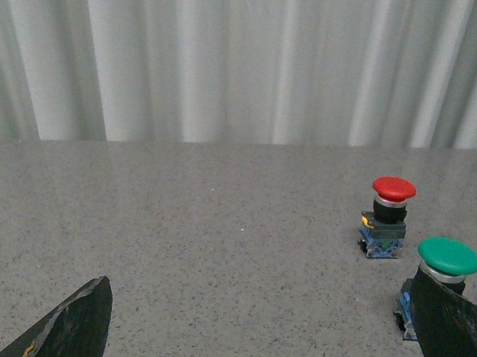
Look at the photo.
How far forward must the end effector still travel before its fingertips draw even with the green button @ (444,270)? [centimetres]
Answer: about 10.8 centimetres
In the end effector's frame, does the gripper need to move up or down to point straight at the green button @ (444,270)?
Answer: down
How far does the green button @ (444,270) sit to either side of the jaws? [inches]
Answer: 5.5 inches to the right
